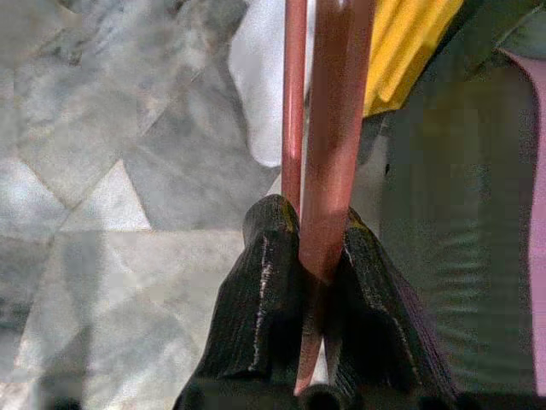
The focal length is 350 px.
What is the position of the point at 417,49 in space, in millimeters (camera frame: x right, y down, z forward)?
(268, -280, 635)

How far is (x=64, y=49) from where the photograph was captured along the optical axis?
0.79 meters

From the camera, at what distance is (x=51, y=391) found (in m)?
0.60

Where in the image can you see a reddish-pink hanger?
(337, 119)

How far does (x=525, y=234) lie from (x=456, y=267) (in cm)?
11.1

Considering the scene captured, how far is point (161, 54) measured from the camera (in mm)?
842

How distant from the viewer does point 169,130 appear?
784 millimetres

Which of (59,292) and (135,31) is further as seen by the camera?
(135,31)

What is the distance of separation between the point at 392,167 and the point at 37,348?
84.1cm

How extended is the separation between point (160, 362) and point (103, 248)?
9.63 inches

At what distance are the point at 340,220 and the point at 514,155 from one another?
471mm

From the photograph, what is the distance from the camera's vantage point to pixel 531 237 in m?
0.39

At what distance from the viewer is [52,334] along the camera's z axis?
0.62 m

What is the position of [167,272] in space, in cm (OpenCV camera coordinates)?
(-21.0, 14.4, 69.4)

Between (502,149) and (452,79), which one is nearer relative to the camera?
(502,149)

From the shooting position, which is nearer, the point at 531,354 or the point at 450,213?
the point at 531,354

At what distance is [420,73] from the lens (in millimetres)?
784

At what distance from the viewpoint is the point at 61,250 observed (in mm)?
665
